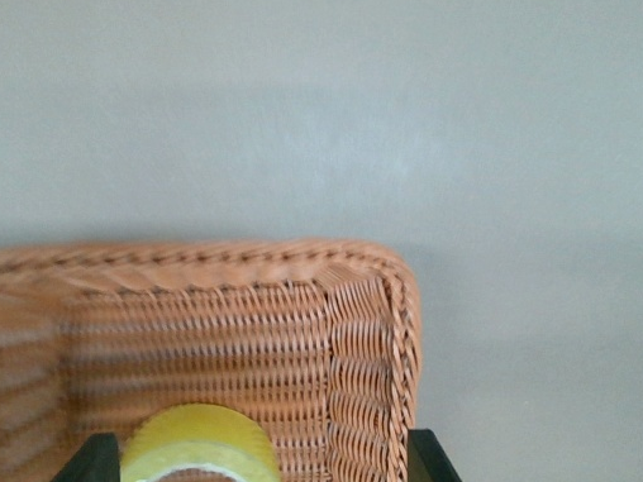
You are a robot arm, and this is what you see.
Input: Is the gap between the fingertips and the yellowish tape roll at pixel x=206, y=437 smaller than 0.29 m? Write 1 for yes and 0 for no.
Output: 1
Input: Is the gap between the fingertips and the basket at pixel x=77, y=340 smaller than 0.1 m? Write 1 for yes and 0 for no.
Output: 0
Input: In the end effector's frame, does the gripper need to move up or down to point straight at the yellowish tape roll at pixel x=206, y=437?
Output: down
